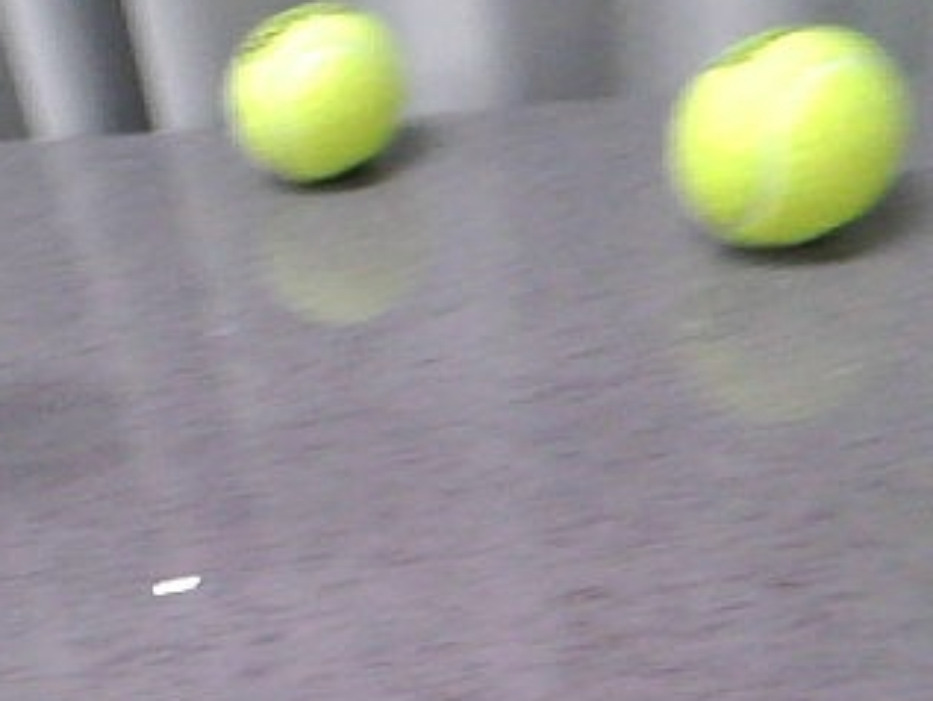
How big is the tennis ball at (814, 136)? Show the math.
Real size ≈ 7.1 cm
Edges: (669, 136), (905, 136)
Size in pixels = 905 - 669 = 236 px
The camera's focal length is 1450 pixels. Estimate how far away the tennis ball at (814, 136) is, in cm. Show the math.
Distance from the camera = focal length · real size / size in pixels = 1450 · 7.1 / 236 = 43.6 cm
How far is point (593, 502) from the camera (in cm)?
37.3
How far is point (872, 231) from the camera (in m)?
0.469
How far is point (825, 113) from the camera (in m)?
0.432
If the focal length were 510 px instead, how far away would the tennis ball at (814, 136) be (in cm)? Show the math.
Distance from the camera = focal length · real size / size in pixels = 510 · 7.1 / 236 = 15.3 cm
